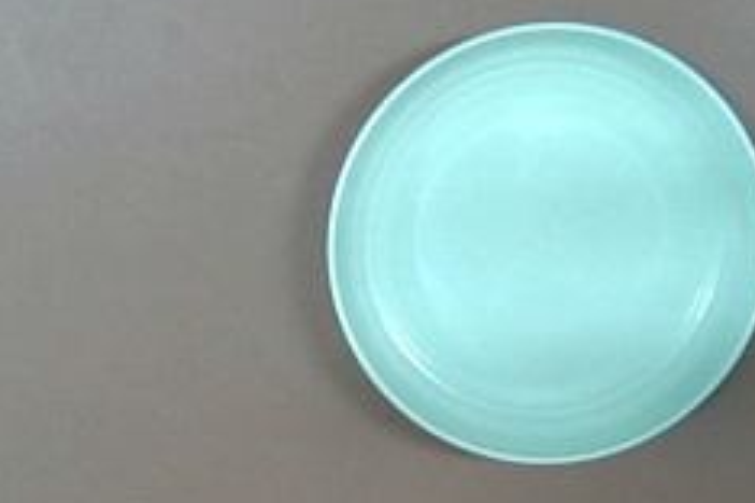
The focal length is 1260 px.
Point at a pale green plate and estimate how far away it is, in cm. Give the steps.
Location: (553, 207)
Edge pixels: (551, 24), (551, 462)
Size in the image = 462 - 24 = 438 px
Real size ≈ 18.3 cm
Distance = focal length · real size / size in the image = 1260 · 18.3 / 438 = 52.6 cm
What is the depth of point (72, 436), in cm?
55.6
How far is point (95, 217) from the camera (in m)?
0.542
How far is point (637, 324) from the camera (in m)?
0.533
